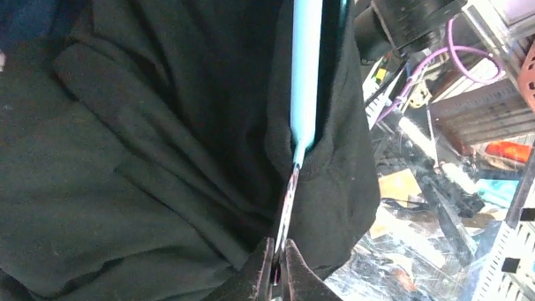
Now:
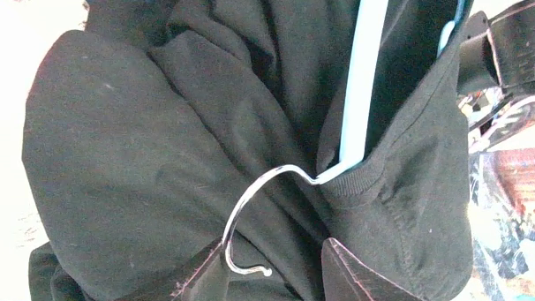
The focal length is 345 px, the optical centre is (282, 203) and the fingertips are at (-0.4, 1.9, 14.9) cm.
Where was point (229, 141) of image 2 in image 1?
[126, 135]
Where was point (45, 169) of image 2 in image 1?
out of view
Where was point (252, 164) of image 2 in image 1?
[154, 153]
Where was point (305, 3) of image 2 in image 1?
[173, 10]
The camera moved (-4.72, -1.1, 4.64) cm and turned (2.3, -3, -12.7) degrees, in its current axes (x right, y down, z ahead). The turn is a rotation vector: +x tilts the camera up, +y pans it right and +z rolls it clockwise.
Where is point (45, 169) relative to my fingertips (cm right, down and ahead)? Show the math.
In image 1: out of view, so can't triangulate
Estimated depth: about 17.0 cm
Right of the camera: about -11.9 cm
Down from the camera: about -1.7 cm
From the fingertips = (right, down, depth) - fingertips = (-11.9, -1.7, 17.0) - (-0.4, 1.9, 14.9) = (-11.5, -3.6, 2.1) cm
Between the fingers? no
